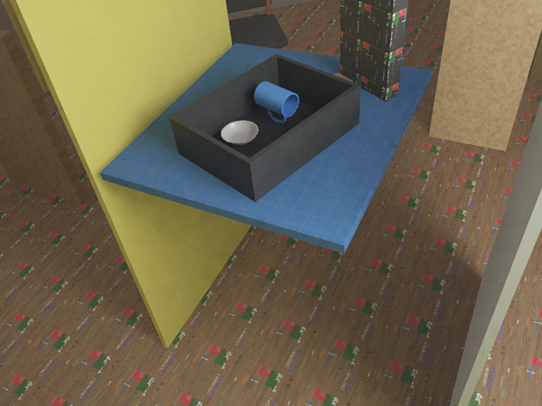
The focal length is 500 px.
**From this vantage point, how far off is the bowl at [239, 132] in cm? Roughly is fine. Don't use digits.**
One hundred forty centimetres.

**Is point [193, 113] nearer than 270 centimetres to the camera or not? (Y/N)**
Y.

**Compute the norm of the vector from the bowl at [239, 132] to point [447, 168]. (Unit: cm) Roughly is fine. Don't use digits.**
One hundred fifty-four centimetres.

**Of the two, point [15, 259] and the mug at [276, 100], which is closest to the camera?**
The mug at [276, 100].

